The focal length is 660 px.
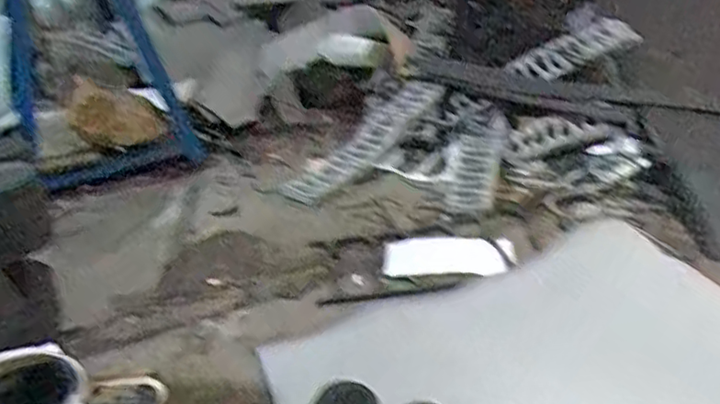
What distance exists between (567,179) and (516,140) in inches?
8.00

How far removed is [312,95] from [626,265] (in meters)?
1.298

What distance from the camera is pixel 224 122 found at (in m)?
2.004

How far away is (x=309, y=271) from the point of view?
4.114ft

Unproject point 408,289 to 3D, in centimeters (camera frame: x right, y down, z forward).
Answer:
(8.5, 15.5, 116.5)

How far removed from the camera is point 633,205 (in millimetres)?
1337

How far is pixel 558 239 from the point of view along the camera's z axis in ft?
4.010

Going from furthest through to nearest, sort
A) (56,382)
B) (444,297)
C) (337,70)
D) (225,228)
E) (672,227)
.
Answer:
(337,70), (225,228), (672,227), (444,297), (56,382)

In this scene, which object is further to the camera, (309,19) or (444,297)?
(309,19)

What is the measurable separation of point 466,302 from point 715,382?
385 millimetres

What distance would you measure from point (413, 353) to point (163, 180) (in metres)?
0.971

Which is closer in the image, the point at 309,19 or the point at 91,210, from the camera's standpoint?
the point at 91,210

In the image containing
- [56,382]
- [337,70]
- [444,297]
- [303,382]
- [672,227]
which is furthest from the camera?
[337,70]

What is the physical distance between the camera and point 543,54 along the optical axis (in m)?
1.791

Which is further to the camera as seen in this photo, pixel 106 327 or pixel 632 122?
pixel 632 122

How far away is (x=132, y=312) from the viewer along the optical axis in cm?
118.2

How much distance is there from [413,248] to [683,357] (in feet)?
1.645

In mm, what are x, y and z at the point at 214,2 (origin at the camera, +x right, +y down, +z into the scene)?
(-469, -643, 2124)

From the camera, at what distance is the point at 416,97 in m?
1.799

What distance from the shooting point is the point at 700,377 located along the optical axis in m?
0.911

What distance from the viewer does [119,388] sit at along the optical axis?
885 mm

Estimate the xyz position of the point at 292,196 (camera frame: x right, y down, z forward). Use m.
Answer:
(-0.154, -0.014, 1.506)

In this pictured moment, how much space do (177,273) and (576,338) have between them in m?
0.692
